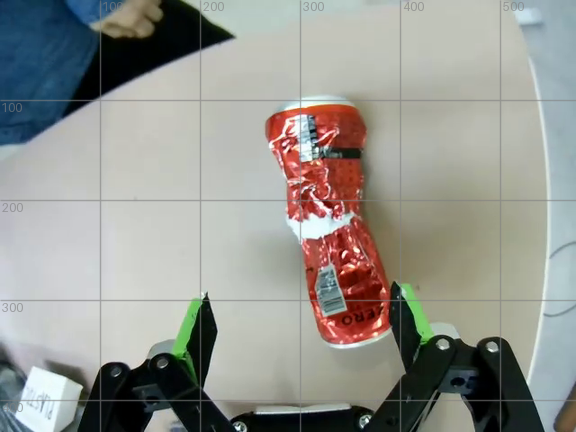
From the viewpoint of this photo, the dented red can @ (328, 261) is 15 cm away.
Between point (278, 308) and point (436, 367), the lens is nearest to point (436, 367).
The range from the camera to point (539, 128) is 15 cm.
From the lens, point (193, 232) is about 23 cm away.
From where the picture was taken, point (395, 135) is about 18 cm away.
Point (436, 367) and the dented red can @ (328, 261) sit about 8 cm from each other.
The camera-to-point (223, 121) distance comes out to 21 cm.
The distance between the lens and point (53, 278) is 30 cm.
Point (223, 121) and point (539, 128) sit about 20 cm from each other.
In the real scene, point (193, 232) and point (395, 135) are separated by 15 cm, point to point.
